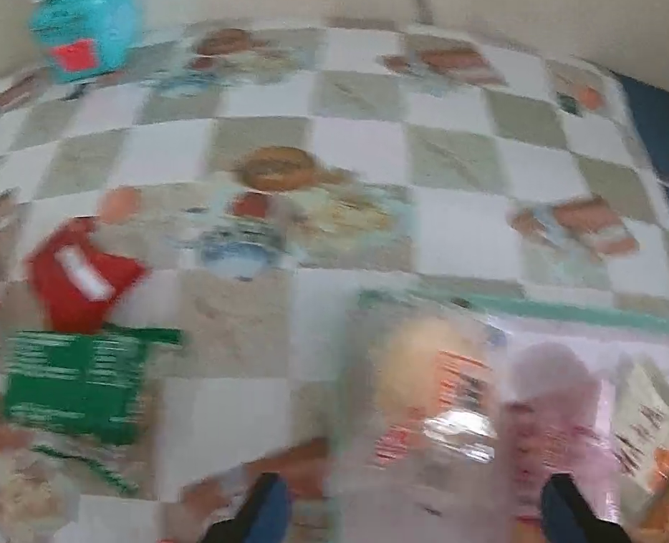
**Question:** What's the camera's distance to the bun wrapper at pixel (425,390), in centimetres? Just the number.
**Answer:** 15.5

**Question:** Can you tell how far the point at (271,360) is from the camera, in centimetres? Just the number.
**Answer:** 21.4

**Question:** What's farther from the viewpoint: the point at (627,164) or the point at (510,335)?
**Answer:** point at (627,164)

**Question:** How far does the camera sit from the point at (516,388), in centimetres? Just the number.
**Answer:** 20.8

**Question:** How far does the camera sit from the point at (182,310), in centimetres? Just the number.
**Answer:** 22.6

